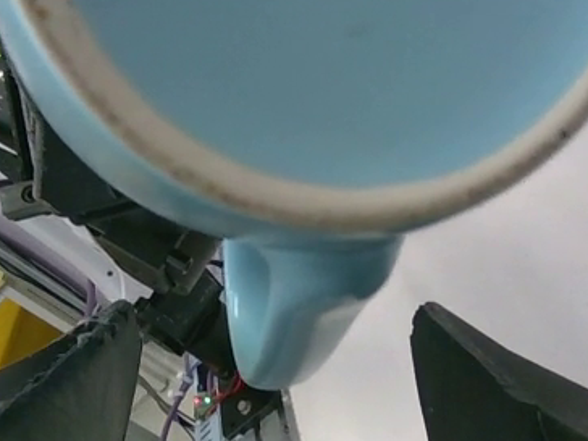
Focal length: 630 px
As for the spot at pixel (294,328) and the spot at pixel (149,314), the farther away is the spot at pixel (149,314).
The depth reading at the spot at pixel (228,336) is 61.6 centimeters.
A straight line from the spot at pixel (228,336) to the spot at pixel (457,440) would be 51.8 centimeters long.
